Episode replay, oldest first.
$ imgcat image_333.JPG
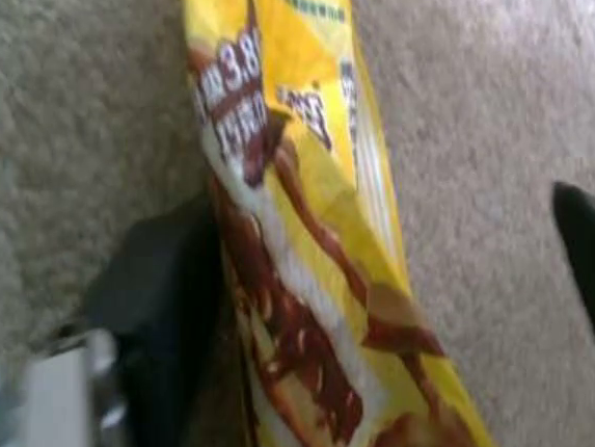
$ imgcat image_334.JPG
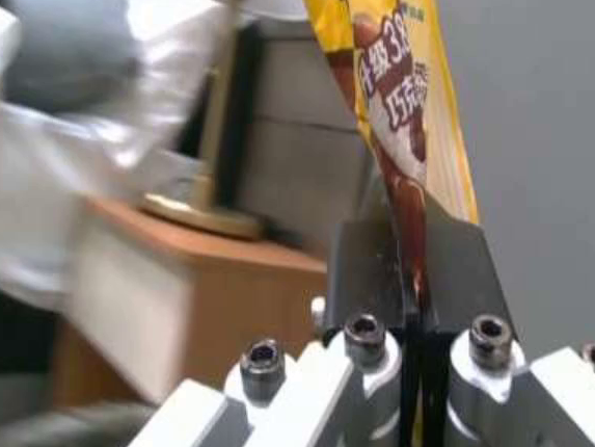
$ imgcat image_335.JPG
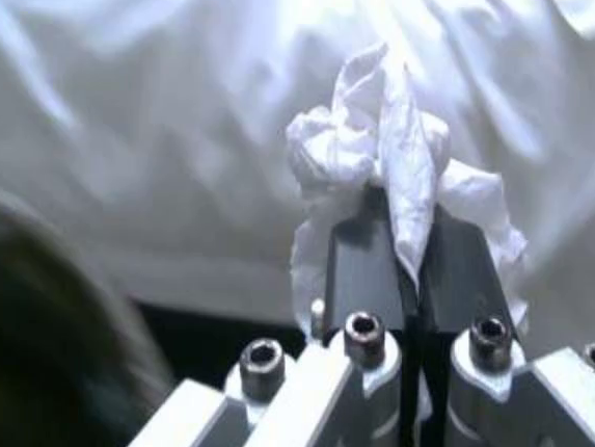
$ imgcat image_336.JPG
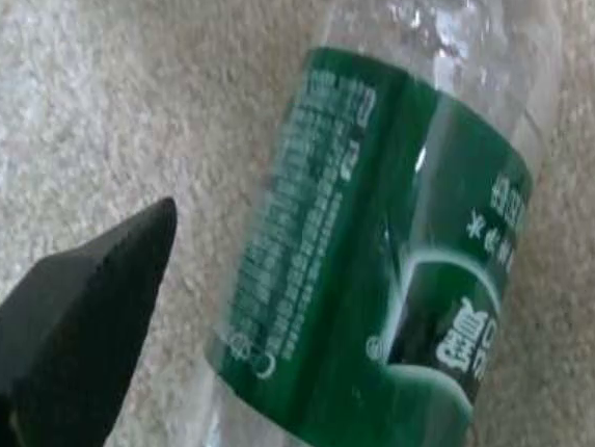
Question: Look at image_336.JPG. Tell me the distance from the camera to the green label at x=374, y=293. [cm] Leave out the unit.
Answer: 9.1

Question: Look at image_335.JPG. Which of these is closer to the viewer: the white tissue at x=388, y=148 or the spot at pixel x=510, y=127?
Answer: white tissue at x=388, y=148

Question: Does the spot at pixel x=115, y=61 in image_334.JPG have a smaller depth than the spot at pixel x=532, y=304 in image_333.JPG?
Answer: Nope.

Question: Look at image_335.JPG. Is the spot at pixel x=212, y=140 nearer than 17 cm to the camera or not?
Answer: Nope.

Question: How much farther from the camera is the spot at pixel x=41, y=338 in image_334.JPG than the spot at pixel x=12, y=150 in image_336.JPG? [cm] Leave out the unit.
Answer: 70.8

